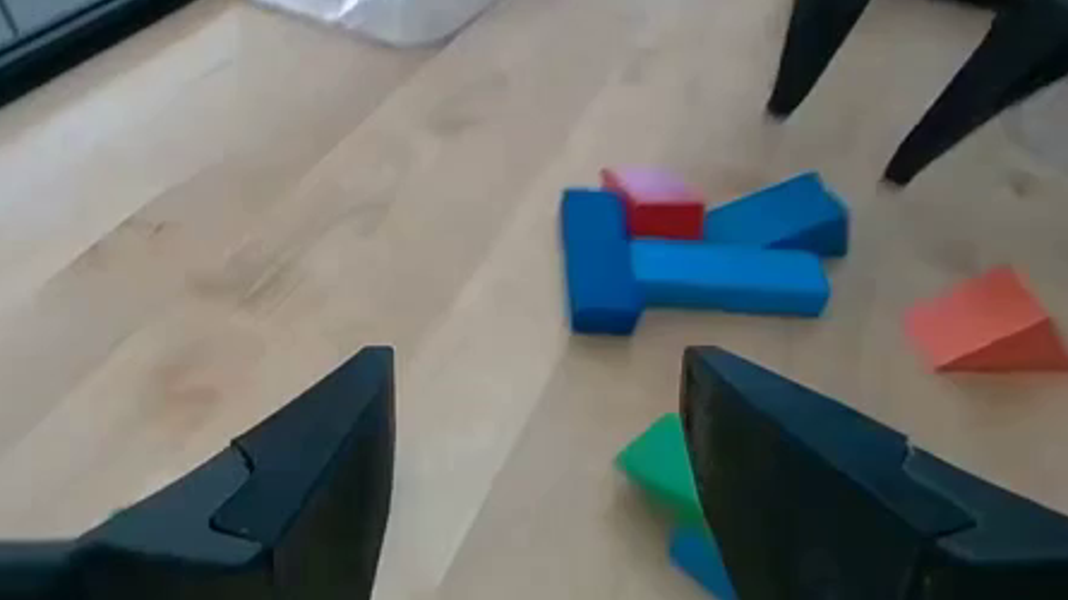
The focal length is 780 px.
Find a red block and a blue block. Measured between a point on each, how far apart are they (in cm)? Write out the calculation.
Red block: at (663, 202), depth ≈ 31.6 cm
Blue block: at (594, 238), depth ≈ 31.3 cm
Difference across the image ≈ 3.2 cm
Depth difference = 31.6 - 31.3 = 0.3 cm
Straight-line distance = √(difference across the image² + depth difference²) = √(3.2² + 0.3²) = 3.2 cm
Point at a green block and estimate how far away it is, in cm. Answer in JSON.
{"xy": [654, 462], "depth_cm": 23.1}
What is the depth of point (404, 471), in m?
0.247
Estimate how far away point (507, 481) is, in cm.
24.6
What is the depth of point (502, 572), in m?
0.224
